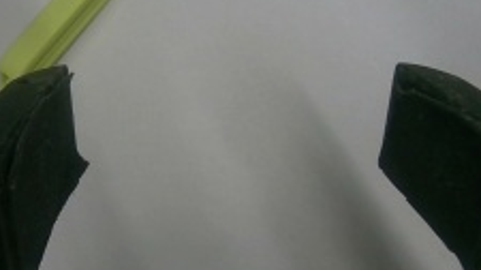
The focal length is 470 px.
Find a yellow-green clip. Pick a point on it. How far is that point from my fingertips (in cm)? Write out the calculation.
Where the fingertips would meet: pixel (232, 131), depth ≈ 11.2 cm
Yellow-green clip: pixel (50, 35), depth ≈ 17.0 cm
Ahead = object depth − fingertip depth = 17.0 − 11.2 = 5.8 cm
Right of the fingertips ≈ -6.2 cm
Down from the fingertips ≈ -3.2 cm
Straight-line distance = √(ahead² + right² + down²) = √(5.8² + (-6.2)² + (-3.2)²) = 9.1 cm
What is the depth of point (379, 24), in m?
0.153
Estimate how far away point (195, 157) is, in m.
0.153
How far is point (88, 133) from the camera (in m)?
0.166
